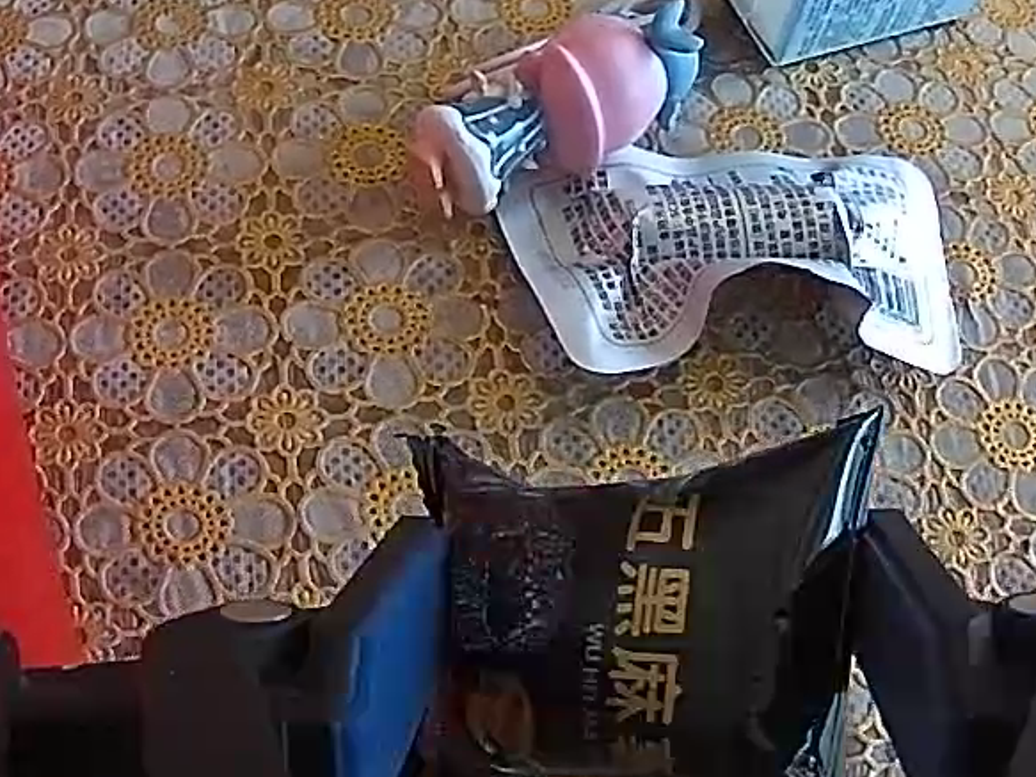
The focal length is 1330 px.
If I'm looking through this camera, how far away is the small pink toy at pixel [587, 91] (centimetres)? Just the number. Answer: 29.7
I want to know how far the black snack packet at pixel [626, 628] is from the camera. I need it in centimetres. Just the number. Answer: 12.3
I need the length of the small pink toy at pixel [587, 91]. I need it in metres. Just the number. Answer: 0.073
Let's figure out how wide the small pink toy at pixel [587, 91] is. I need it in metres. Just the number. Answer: 0.031
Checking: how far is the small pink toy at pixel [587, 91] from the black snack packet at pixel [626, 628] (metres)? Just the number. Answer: 0.187
